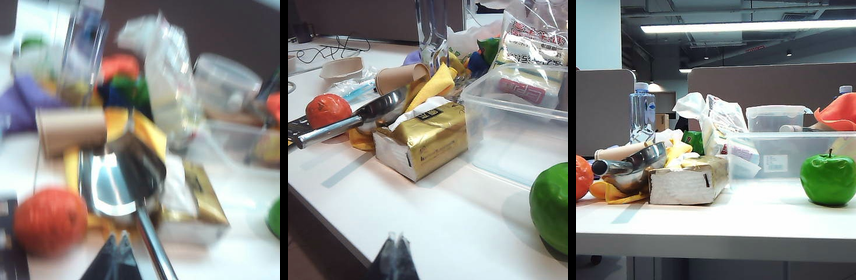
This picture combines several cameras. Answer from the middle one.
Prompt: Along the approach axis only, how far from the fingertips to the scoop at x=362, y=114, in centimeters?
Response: 30.7 cm

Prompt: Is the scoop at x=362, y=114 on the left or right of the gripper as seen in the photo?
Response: Left

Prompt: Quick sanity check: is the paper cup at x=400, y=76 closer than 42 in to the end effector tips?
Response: Yes

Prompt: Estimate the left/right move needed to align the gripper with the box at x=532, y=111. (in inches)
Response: 4.8 in to the right

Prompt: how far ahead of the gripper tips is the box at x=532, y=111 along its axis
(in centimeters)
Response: 16.9 cm

